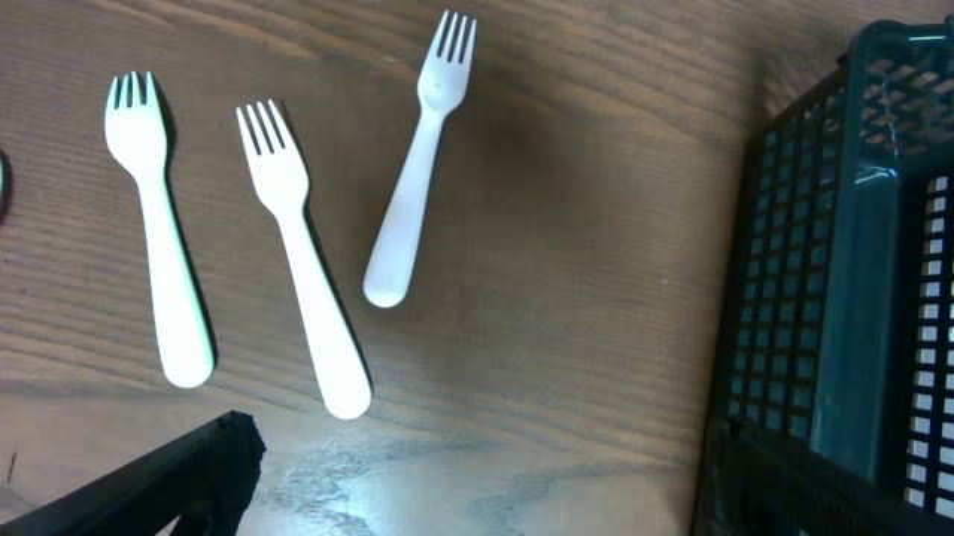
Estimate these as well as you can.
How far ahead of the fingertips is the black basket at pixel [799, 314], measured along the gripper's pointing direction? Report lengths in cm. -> about 11.0 centimetres
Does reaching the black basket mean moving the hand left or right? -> right
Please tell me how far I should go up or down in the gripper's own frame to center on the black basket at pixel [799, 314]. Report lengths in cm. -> down: 3.8 centimetres
